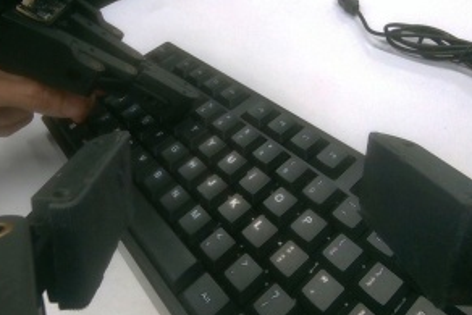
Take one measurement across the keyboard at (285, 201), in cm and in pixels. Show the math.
Physical size ≈ 12.8 cm
Opposite edges: (155, 290), (358, 152)
Size in the image = √((358 - 155)² + (290 - 152)²) = 245 px
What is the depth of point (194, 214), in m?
0.184
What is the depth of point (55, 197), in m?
0.068
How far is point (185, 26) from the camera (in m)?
0.376
